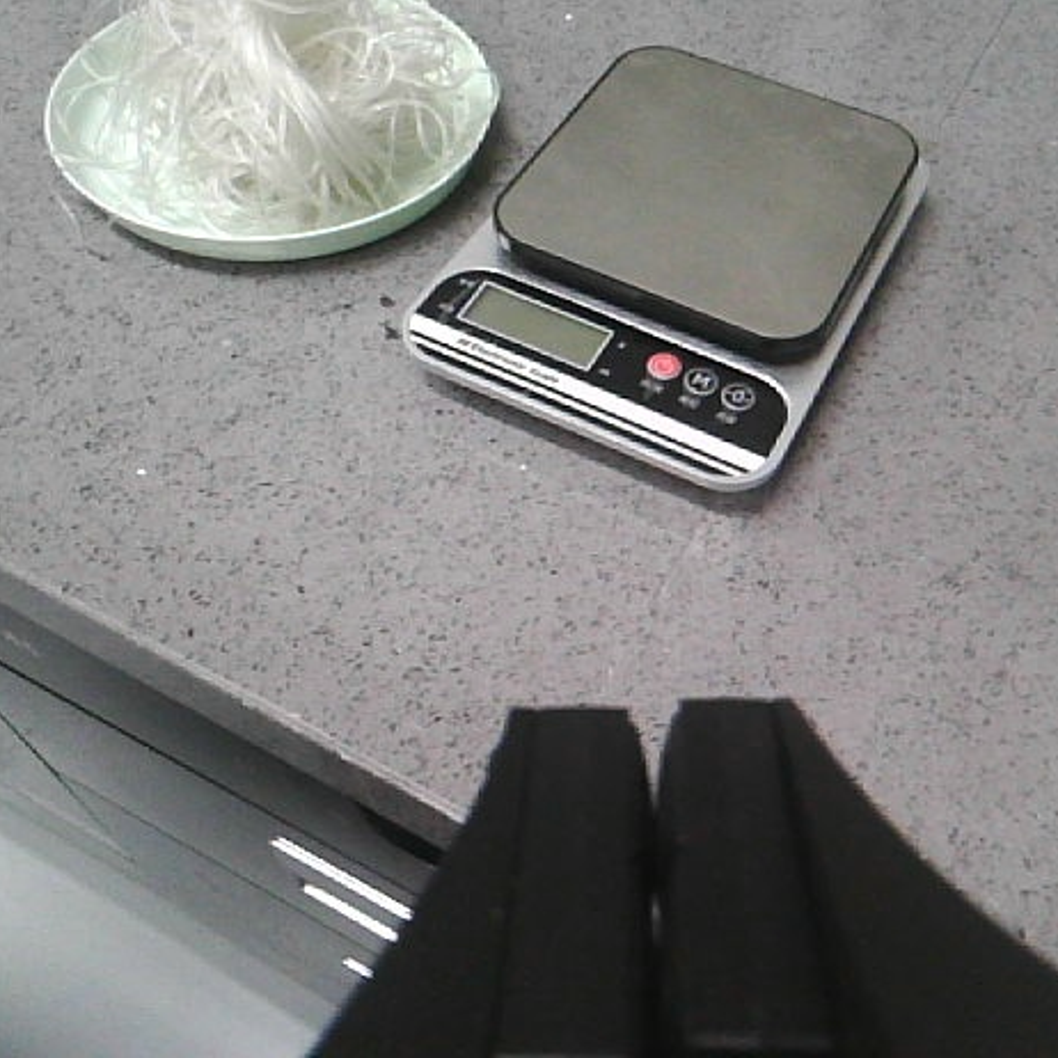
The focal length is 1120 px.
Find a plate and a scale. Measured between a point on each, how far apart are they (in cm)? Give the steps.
Plate: at (81, 147), depth ≈ 46.4 cm
Scale: at (662, 289), depth ≈ 40.6 cm
Gap in the image plane ≈ 24.5 cm
Depth gap = 46.4 - 40.6 = 5.8 cm
Distance = √(gap in the image plane² + depth gap²) = √(24.5² + 5.8²) = 25.2 cm
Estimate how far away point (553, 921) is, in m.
0.081
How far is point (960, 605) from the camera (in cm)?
37.6
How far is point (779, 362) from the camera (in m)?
0.405
